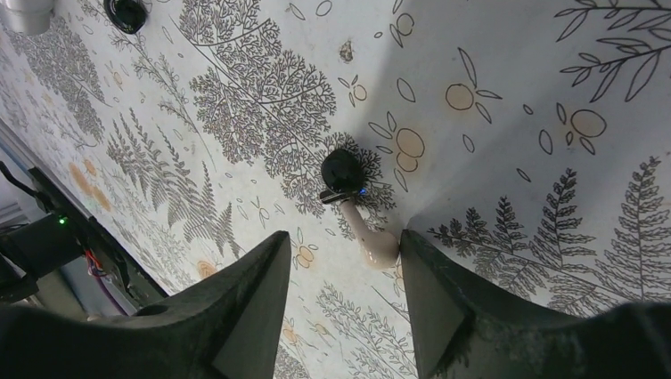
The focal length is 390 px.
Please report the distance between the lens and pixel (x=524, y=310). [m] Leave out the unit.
0.071

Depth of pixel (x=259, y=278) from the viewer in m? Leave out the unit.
0.098

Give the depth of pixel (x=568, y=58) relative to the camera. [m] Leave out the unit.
0.090

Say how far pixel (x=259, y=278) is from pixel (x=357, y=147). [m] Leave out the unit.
0.067

